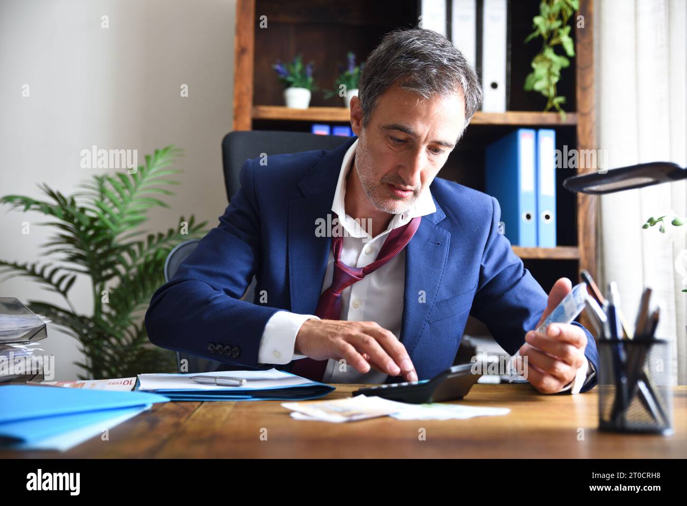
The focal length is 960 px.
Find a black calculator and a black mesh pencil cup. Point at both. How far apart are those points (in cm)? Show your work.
Black calculator: pixel (428, 388), depth ≈ 130.7 cm
Black mesh pencil cup: pixel (634, 386), depth ≈ 113.9 cm
Difference across the image ≈ 23.2 cm
Depth difference = 130.7 - 113.9 = 16.8 cm
Straight-line distance = √(difference across the image² + depth difference²) = √(23.2² + 16.8²) = 28.6 cm
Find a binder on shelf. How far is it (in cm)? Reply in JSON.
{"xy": [514, 183], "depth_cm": 244.7}
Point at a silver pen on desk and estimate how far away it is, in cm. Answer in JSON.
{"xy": [219, 381], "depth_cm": 140.9}
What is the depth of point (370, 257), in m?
1.85
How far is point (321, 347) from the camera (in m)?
1.41
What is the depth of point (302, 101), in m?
2.49
